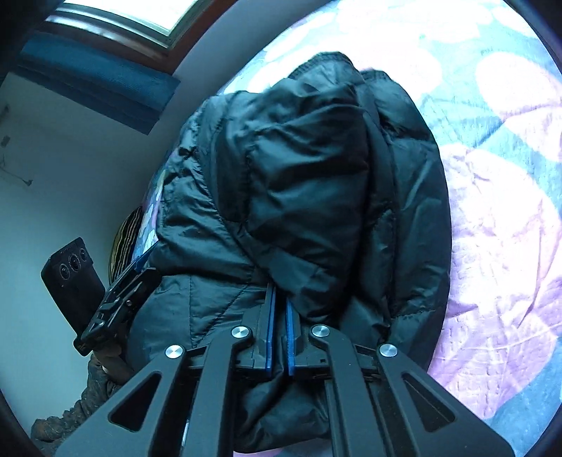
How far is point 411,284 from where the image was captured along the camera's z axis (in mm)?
88

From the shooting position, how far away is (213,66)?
23.83 inches

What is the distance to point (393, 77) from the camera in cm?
19.8

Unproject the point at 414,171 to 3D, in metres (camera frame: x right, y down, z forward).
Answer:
(0.065, -0.033, 0.091)

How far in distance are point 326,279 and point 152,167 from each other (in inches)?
53.91

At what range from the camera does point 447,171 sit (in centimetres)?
13.6

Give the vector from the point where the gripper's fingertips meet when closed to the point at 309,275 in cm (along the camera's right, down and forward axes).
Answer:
(1.0, -2.0, -3.9)

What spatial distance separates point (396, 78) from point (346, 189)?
0.247m

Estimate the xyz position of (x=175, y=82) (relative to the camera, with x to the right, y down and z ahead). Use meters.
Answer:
(-0.460, -0.651, 0.643)

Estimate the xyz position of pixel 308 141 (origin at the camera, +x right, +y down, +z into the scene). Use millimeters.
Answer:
(10, -39, 82)

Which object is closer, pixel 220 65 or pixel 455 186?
pixel 455 186

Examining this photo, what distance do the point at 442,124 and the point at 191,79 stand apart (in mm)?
909

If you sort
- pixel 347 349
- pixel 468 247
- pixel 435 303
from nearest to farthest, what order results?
pixel 347 349, pixel 435 303, pixel 468 247

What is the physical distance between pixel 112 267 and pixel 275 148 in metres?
1.133

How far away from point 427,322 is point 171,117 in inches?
44.28

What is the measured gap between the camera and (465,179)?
123 millimetres

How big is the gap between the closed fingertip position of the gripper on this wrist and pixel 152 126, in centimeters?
102.3

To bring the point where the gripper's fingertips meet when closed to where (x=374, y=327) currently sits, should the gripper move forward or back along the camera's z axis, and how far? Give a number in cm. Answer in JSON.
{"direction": "back", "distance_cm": 4.2}

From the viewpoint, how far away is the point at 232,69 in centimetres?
61.9

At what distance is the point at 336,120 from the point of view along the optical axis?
0.250 feet

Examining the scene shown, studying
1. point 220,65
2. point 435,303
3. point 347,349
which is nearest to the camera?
point 347,349

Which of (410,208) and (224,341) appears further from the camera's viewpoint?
(410,208)

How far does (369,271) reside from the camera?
0.298 ft

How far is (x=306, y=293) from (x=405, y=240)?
0.053 meters

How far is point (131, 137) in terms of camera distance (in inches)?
34.48

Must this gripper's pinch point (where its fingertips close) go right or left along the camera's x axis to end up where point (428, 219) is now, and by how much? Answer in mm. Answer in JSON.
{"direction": "right", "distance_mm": 69}

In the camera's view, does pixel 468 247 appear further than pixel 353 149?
Yes
